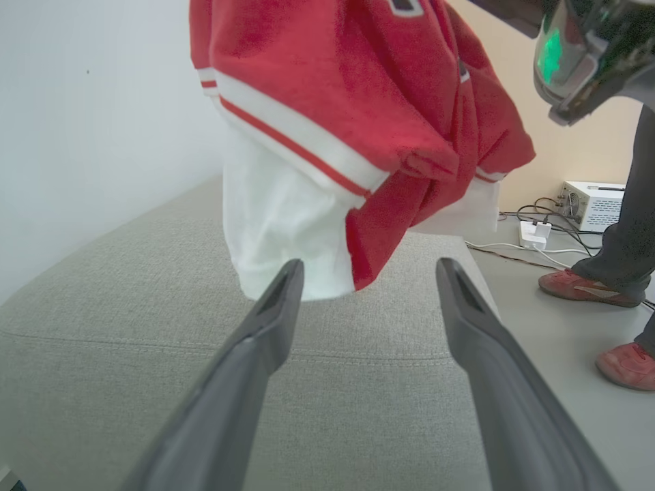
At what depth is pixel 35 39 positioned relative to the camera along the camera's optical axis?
0.47 metres

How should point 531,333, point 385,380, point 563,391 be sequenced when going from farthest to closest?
point 531,333 > point 563,391 > point 385,380

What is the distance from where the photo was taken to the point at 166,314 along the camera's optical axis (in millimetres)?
331

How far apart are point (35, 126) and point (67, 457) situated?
43.0 centimetres

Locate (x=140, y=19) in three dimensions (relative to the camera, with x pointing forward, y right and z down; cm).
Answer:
(64.8, -35.6, -43.0)

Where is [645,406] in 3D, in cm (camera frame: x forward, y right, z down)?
(53.9, 57.6, 29.7)

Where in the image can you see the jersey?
(353,89)

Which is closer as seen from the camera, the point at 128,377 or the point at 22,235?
the point at 128,377

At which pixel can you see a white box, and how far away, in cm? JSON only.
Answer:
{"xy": [595, 204], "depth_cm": 118.1}

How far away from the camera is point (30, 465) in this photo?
0.34 meters

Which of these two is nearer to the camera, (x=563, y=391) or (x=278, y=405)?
(x=278, y=405)

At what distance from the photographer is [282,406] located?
0.29 m

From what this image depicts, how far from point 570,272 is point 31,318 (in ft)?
3.59

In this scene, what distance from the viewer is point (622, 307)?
2.592 feet

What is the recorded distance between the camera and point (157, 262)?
1.263 feet

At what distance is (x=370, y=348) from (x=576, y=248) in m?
1.16

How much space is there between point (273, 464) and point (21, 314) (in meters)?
0.28

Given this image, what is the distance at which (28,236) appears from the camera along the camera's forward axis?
49.4cm

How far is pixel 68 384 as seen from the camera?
315 mm
